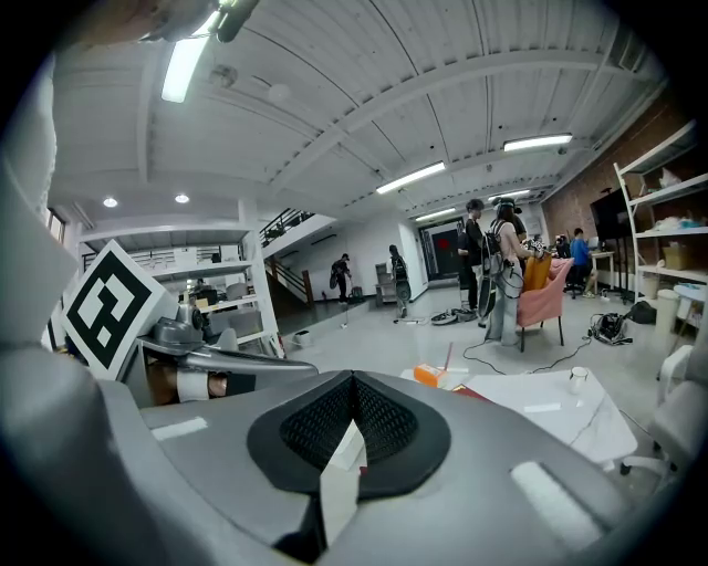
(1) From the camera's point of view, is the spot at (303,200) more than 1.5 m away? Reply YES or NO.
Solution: YES
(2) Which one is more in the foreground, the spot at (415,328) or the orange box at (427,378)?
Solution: orange box at (427,378)
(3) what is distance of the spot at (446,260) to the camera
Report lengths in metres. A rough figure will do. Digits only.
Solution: 6.0
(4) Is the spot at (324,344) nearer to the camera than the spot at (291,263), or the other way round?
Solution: spot at (324,344)
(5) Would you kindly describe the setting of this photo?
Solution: A large indoor workspace with shelves
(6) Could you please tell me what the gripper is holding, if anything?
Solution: A thin white object
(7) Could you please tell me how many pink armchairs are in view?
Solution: One
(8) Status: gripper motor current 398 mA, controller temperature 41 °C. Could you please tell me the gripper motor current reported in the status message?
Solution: The gripper motor current is 398 mA.
